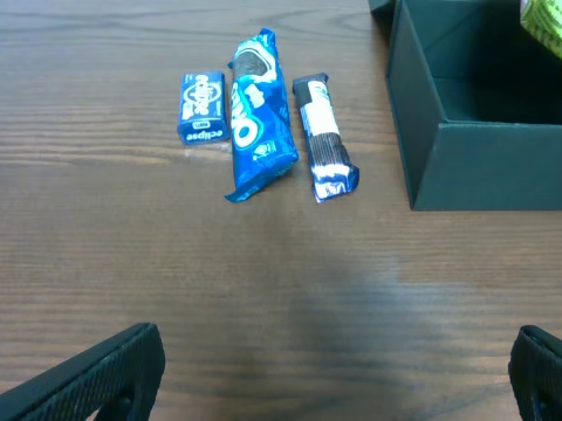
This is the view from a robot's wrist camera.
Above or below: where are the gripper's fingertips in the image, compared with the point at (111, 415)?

The gripper's fingertips appear above the point at (111, 415) in the image.

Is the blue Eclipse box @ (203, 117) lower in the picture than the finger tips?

No.

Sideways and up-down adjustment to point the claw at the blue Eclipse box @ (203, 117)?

The move is 10.6 centimeters left and 0.6 centimeters up.

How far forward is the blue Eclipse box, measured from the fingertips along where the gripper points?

Approx. 23.6 centimeters.

